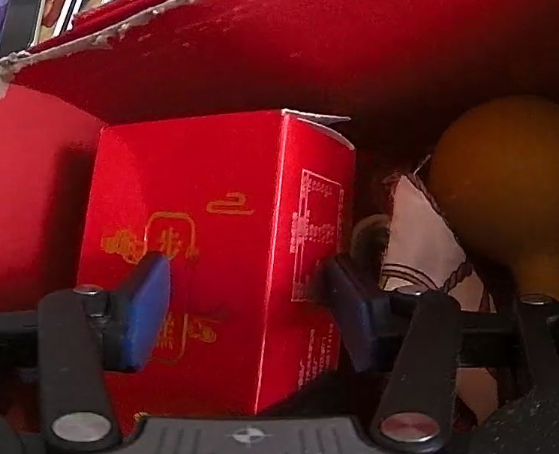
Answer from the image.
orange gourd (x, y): (512,166)
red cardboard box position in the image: (399,1)
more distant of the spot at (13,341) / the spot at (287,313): the spot at (287,313)
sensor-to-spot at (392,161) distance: 21.9 cm
